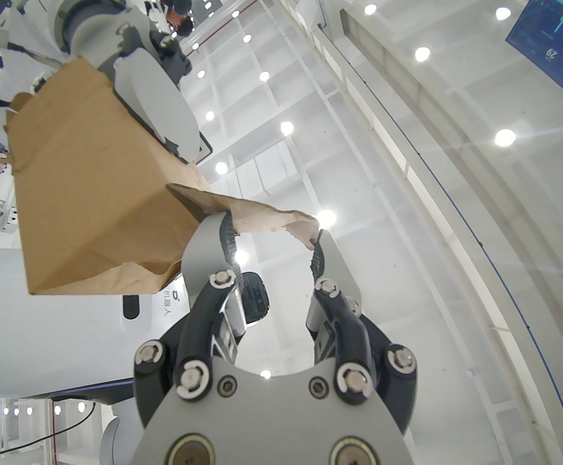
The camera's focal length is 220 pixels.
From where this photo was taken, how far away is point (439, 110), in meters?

It's roughly 4.232 meters from the lens.

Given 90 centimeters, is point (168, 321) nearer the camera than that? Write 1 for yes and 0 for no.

1

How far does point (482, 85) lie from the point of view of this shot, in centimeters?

393.0 centimeters from the camera.

